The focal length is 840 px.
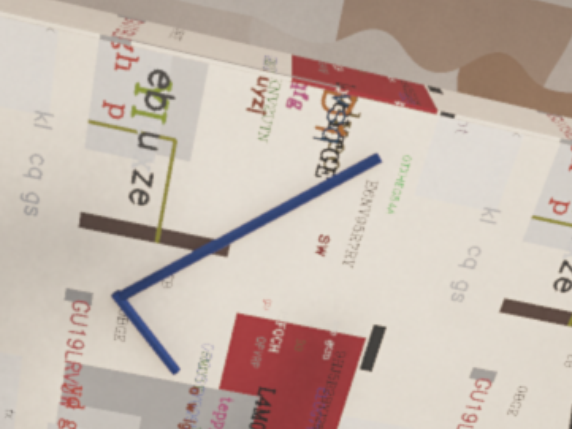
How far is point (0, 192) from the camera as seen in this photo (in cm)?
22.2

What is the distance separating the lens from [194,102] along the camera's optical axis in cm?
21.1

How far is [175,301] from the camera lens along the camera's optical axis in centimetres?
23.5

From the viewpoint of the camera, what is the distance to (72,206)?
22.3cm

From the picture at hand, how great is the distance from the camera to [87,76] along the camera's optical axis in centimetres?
20.9

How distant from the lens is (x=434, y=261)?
0.23m

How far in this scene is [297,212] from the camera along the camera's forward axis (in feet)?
0.73

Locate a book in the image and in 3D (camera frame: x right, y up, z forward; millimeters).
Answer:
(284, 337), at (0, -36, 240)

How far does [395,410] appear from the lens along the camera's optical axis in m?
0.25

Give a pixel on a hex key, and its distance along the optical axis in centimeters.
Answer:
[222, 242], 22.5 centimeters
